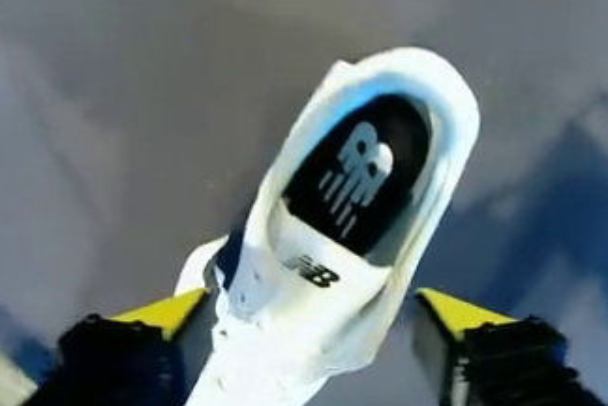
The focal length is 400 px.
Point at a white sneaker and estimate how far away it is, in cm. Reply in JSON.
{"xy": [353, 198], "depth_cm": 20.8}
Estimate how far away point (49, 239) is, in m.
0.257
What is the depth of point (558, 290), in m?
0.251
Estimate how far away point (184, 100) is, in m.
0.251
